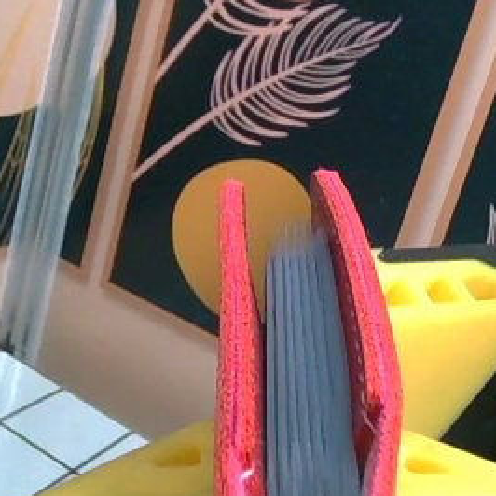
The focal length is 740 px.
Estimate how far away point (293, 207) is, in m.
0.758
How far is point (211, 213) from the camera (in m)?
0.801
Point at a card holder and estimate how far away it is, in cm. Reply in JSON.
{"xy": [308, 416], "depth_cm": 7.2}
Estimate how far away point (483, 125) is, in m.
0.663
